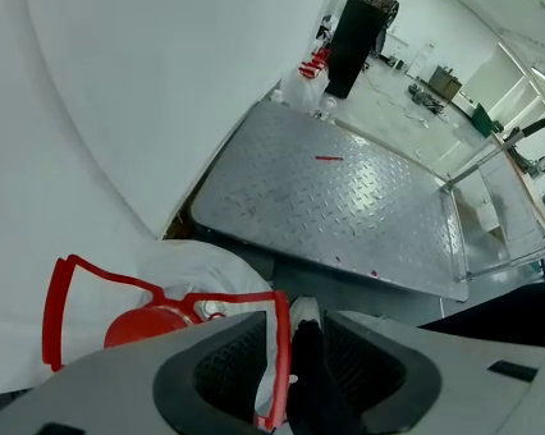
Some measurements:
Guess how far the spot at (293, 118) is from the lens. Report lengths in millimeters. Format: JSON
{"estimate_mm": 771}
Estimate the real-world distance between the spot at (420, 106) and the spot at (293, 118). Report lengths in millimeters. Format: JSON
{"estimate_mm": 3720}
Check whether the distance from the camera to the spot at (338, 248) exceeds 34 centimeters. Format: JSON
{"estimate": true}
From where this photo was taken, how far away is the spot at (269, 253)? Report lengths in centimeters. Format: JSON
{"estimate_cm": 62}
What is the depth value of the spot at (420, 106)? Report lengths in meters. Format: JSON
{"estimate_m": 2.75}
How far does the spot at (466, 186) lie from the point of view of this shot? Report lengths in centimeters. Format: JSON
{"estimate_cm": 178}
